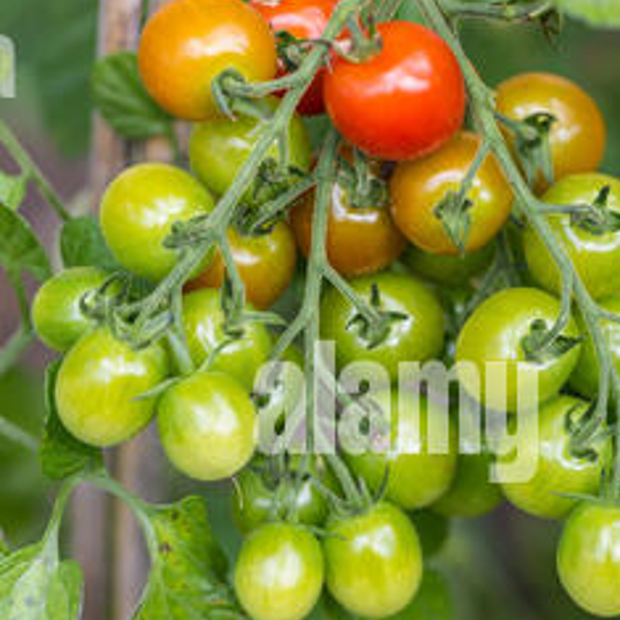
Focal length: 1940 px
> The ripening tomato at pixel (397, 93): how wide (mm)? Reply in plain English.
I'd say 27 millimetres.
> To pick up the orange cherry tomato at pixel (201, 51), how wide is it across (mm)? Reply in plain English.
Probably around 27 millimetres.
